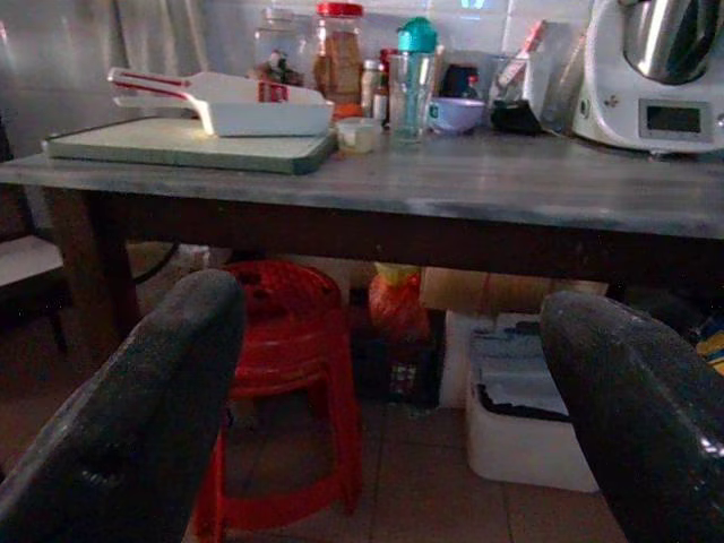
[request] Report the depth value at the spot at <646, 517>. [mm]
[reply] 65 mm from the camera.
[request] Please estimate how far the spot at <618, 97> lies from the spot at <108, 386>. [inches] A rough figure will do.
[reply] About 37 in.
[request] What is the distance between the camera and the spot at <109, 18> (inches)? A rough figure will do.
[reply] 41 in from the camera.
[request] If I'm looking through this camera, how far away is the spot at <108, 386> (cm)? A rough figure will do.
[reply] 6 cm.
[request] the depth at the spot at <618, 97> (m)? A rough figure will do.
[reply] 0.81 m.
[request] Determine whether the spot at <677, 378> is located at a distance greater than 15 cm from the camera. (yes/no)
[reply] No
